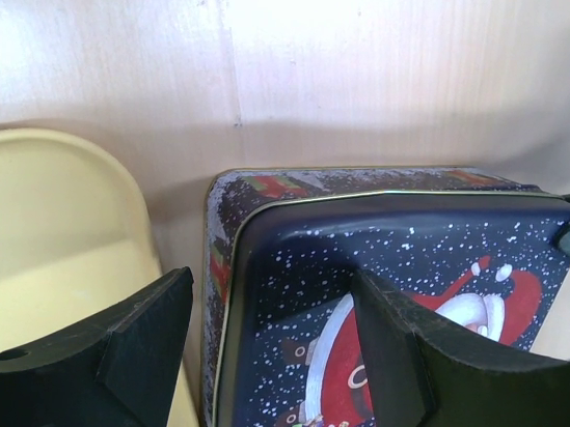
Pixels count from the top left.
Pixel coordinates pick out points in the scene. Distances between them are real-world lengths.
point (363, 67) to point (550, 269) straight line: 13.3 cm
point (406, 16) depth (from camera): 19.0 cm
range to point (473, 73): 22.0 cm
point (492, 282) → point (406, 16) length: 12.8 cm
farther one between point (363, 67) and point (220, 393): Point (363, 67)
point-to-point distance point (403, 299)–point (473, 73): 16.5 cm
